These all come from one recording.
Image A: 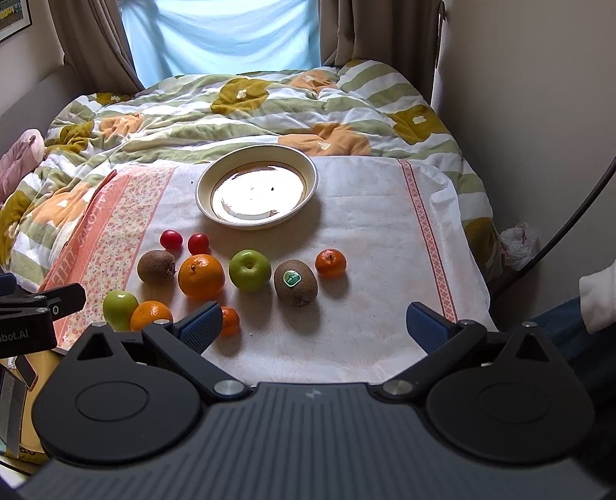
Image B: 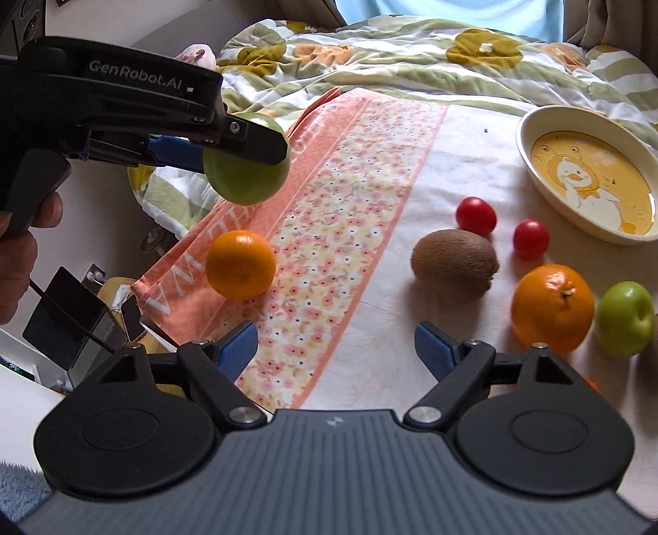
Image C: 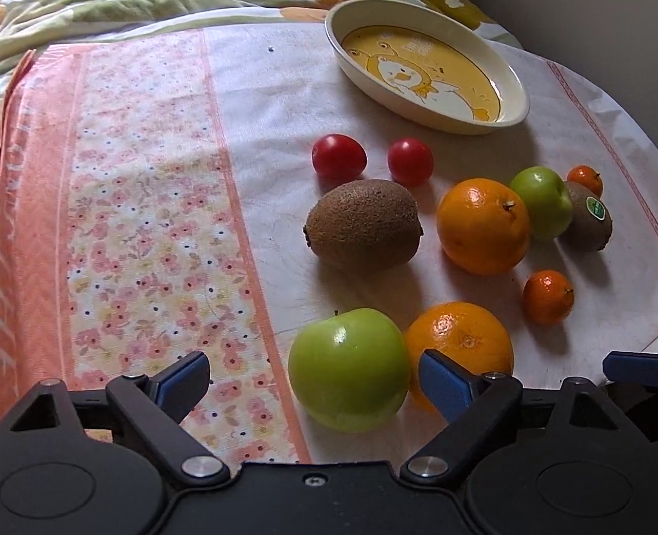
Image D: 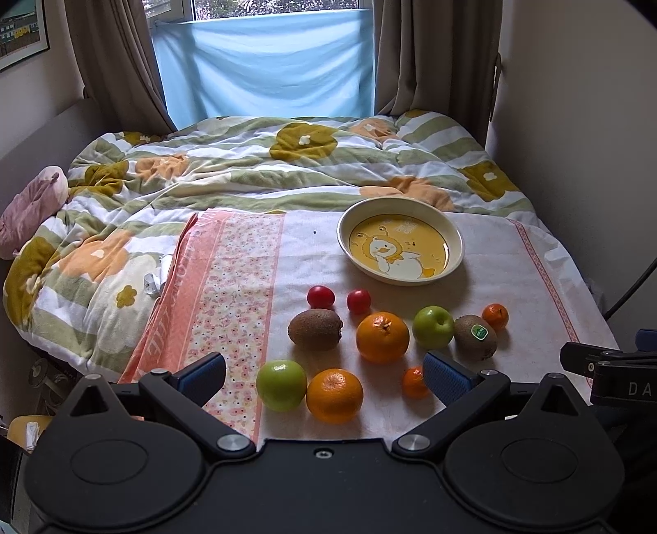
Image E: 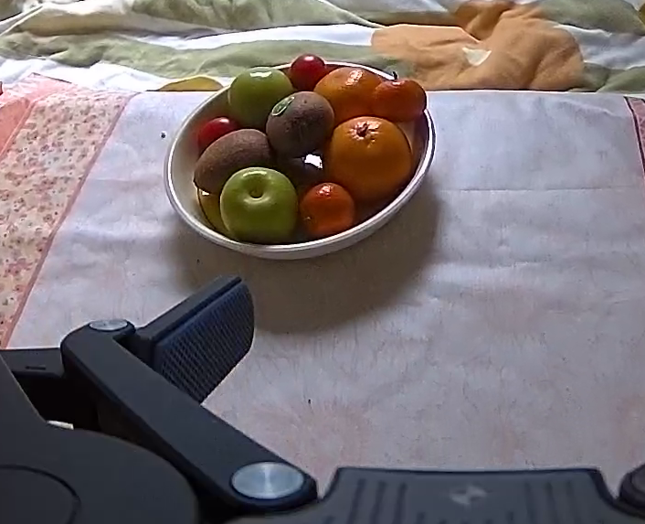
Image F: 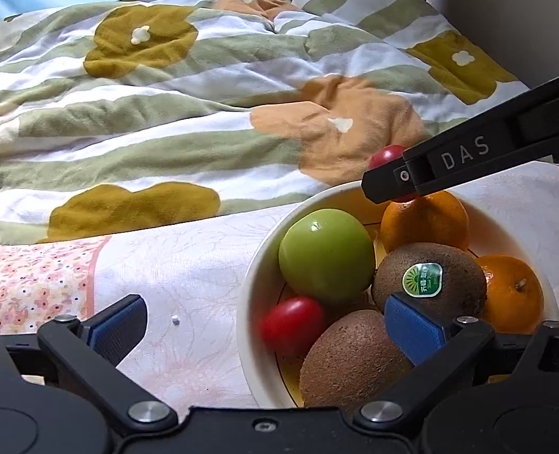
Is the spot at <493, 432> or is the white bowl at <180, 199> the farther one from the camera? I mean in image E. the white bowl at <180, 199>
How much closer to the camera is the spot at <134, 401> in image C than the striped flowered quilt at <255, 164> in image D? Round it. 37 in
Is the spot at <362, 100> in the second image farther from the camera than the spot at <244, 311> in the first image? yes
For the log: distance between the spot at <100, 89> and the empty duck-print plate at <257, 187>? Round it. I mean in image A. 65 in
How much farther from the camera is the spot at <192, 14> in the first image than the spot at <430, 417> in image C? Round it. 38 in
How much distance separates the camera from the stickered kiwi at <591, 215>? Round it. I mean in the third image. 10 in
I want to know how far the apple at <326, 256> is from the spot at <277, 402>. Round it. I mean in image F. 3 in
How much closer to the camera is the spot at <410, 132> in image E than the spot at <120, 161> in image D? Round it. 19 in
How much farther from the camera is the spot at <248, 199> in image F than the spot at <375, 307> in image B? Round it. 12 in
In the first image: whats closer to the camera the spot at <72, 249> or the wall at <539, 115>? the spot at <72, 249>
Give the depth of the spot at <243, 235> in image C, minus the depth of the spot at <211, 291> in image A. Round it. -5 in
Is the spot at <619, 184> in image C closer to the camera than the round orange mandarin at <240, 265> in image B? no
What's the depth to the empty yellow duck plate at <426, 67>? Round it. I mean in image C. 13 in
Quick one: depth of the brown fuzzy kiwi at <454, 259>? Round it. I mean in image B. 7 in
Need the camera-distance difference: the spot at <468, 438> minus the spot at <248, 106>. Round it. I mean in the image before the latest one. -6 in
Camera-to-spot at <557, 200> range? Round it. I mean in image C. 9 in
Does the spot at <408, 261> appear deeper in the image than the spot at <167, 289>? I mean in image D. yes
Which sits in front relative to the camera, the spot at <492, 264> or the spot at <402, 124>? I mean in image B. the spot at <492, 264>
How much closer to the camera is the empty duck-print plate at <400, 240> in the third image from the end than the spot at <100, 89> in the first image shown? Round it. 29 in
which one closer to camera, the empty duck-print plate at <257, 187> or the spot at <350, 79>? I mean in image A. the empty duck-print plate at <257, 187>
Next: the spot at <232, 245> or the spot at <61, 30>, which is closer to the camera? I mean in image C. the spot at <232, 245>
